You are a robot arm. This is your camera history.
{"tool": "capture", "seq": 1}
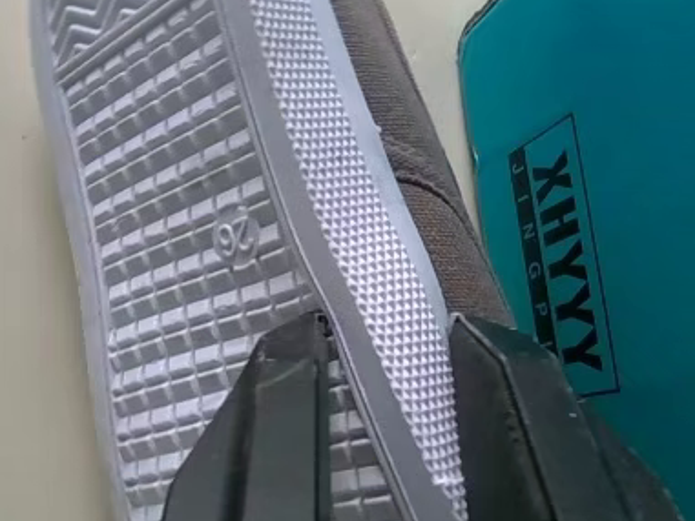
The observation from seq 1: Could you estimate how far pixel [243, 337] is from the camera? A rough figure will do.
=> 11 centimetres
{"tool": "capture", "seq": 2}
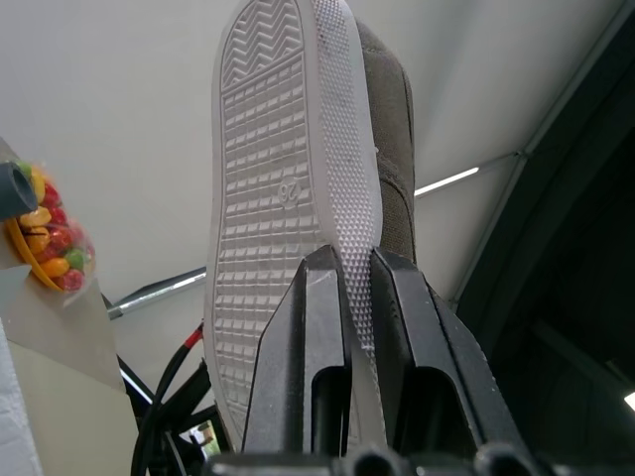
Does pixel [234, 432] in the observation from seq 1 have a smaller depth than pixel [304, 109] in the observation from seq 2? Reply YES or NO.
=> YES
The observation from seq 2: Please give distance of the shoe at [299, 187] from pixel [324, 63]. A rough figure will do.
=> 4 centimetres
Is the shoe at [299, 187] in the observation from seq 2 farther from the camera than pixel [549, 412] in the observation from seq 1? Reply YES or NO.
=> YES
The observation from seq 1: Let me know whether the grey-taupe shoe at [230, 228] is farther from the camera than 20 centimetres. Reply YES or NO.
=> NO
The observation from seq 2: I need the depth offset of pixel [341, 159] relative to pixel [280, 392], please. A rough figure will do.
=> 5 centimetres
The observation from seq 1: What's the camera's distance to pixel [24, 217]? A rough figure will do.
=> 13 centimetres
